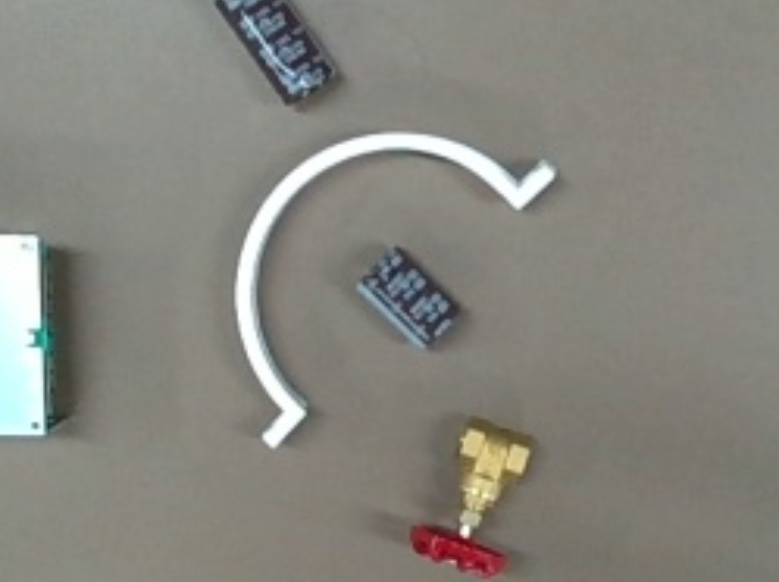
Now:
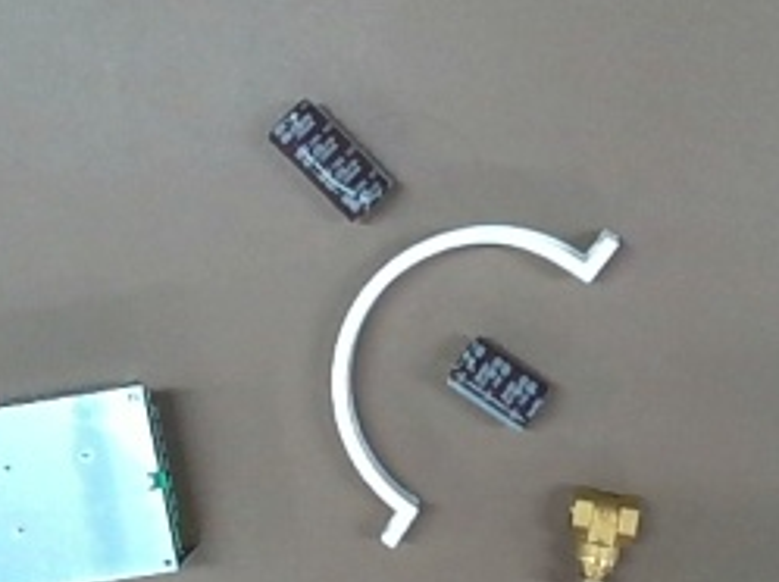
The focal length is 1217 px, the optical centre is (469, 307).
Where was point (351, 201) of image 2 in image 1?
[290, 83]
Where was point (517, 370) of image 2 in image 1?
[431, 286]
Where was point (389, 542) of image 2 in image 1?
[270, 443]
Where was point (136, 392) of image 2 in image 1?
[30, 243]
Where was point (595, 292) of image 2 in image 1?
[523, 222]
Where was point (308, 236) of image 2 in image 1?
[238, 112]
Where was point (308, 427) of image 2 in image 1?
[205, 310]
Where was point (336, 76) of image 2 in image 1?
out of view
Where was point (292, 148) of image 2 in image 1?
[237, 17]
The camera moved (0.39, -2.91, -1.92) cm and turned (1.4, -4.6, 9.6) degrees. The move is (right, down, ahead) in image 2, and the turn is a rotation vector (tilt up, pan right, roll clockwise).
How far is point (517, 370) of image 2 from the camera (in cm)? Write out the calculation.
Match in image 1: (431, 286)
Lens distortion: small
Without the rotation = (431, 286) rotated by (-1.4, 4.6, -9.6) degrees = (528, 314)
Parallax in y = 314 - 370 = -56 px
Pixels from centre = 314 - 307 = 7 px
Depth = (focal length × move down - pixels from centre × move ahead) / parallax = (1217 × (-2.91) - 7 × (-1.92)) / (-56) = (-3541.47 - (-13.44)) / (-56) = -3528.03 / (-56) = 63.0 cm
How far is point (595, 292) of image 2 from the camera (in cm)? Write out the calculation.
Match in image 1: (523, 222)
Lens distortion: small
Without the rotation = (523, 222) rotated by (-1.4, 4.6, -9.6) degrees = (608, 235)
Parallax in y = 235 - 292 = -57 px
Pixels from centre = 235 - 307 = -72 px
Depth = (focal length × move down - pixels from centre × move ahead) / parallax = (1217 × (-2.91) - (-72) × (-1.92)) / (-57) = (-3541.47 - 138.24) / (-57) = -3679.71 / (-57) = 64.6 cm
